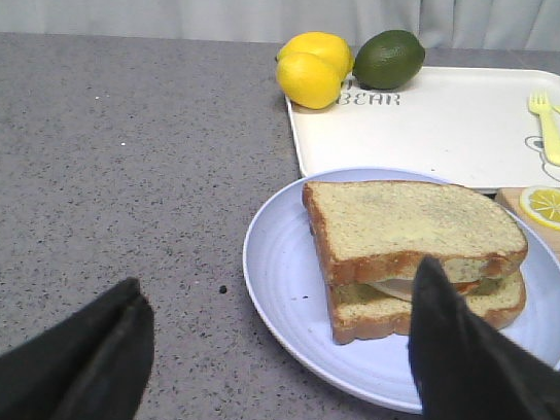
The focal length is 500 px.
1. Identify the whole lemon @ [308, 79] and give its position relative to the camera as x, y, z in cm, using the axes x right, y up, z backward.
(1.7, 13.4, -53.7)
2. Write the position of the top slice relative to the camera as x, y, z, in cm, using the axes x right, y up, z backward.
(5.5, -1.5, -33.4)
